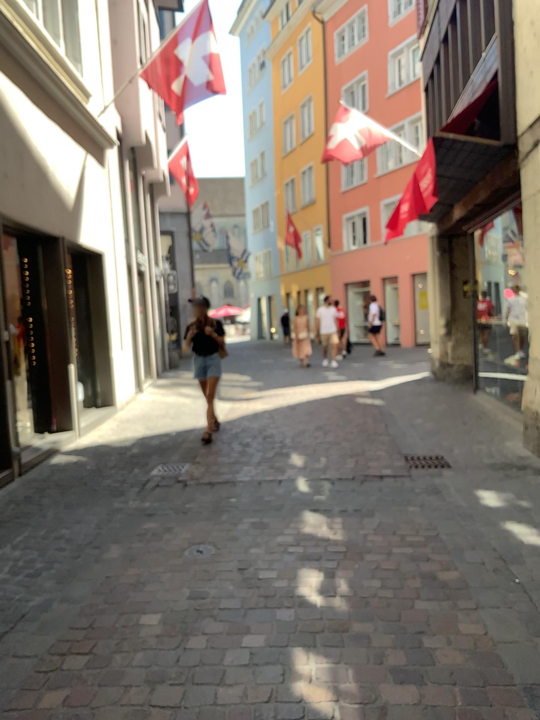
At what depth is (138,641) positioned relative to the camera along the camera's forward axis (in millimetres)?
2607

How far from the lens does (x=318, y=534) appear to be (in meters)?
3.75

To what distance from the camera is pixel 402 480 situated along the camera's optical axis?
488 cm

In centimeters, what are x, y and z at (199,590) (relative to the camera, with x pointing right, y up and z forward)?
(-36, -116, 305)

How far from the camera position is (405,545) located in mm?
3512

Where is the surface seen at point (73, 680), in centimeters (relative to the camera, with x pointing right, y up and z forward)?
(-77, -125, 237)

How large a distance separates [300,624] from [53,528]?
2151 millimetres

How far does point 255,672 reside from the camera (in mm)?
2309

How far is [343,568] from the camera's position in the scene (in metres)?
3.23

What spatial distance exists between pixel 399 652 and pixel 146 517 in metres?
2.29

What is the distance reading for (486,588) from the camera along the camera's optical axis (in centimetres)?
296

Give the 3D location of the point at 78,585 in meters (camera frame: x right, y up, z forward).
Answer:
(-1.02, -1.20, 3.23)

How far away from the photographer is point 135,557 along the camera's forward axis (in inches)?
140

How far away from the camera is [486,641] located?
2496 mm
